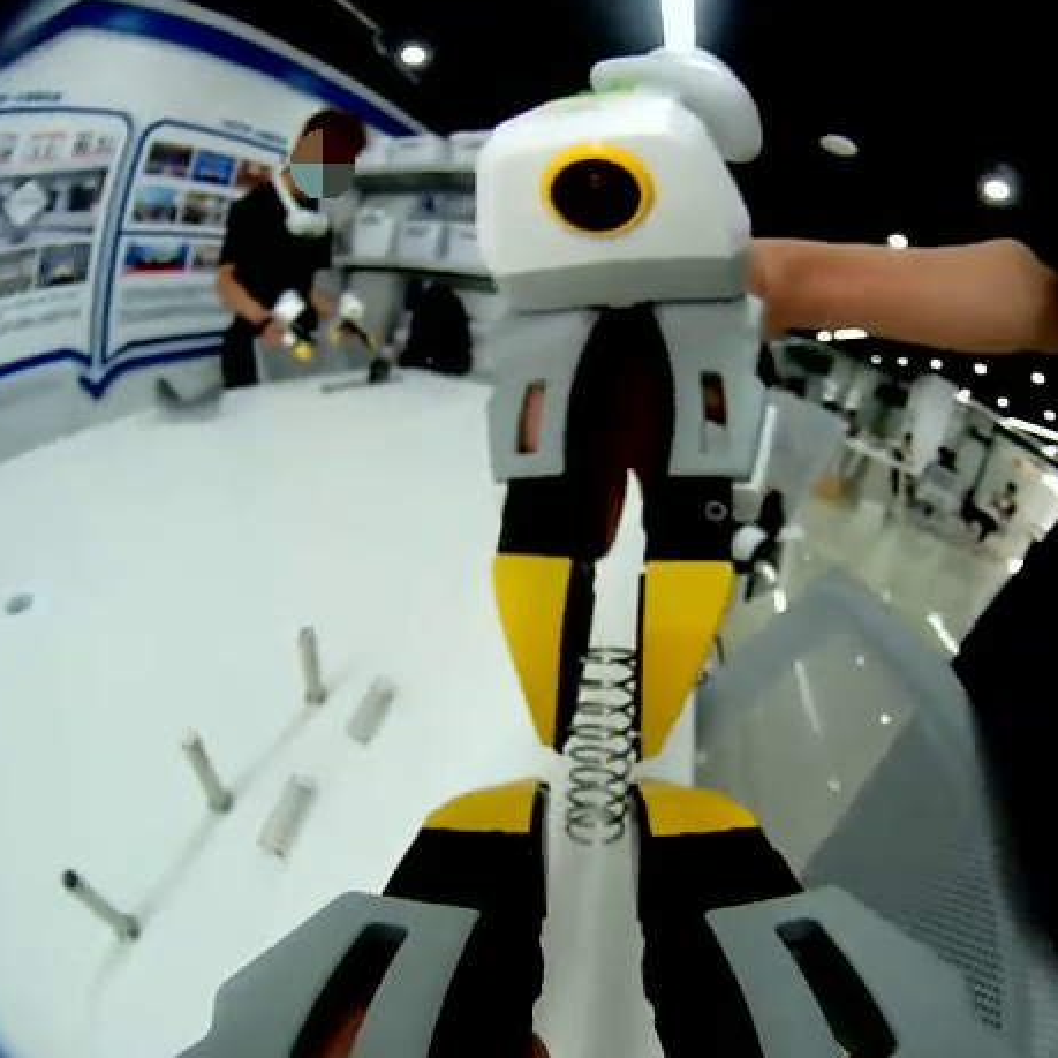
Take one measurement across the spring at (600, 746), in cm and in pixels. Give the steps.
Real size ≈ 1.7 cm
Edges: (565, 746), (637, 746)
Size in the image = 637 - 565 = 72 px
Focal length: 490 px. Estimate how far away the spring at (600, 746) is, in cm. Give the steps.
Depth = focal length · real size / size in the image = 490 · 1.7 / 72 = 11.6 cm
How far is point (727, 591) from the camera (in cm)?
10.5
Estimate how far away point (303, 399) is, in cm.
103.1
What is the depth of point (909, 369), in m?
4.727
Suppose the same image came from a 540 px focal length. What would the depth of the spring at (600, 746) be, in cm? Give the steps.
Depth = focal length · real size / size in the image = 540 · 1.7 / 72 = 12.8 cm
